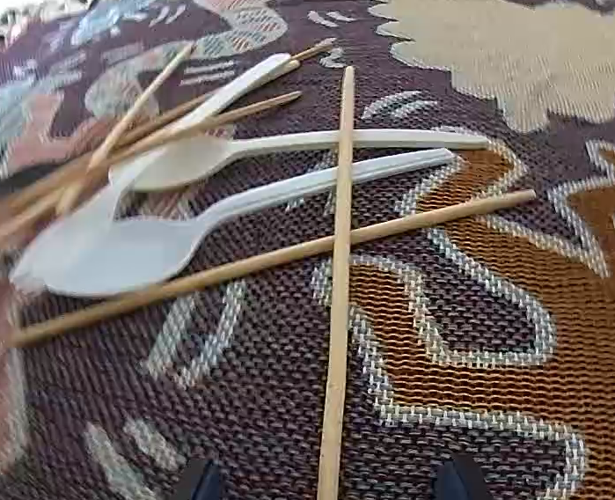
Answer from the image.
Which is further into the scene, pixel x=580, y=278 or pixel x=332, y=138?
pixel x=332, y=138
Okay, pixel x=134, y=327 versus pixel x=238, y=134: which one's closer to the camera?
pixel x=134, y=327
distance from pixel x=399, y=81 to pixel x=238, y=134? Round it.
around 8 centimeters
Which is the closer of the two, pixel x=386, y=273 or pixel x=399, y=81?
pixel x=386, y=273
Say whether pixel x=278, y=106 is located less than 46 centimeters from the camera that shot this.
yep
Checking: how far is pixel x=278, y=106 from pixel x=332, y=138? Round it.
around 5 centimeters
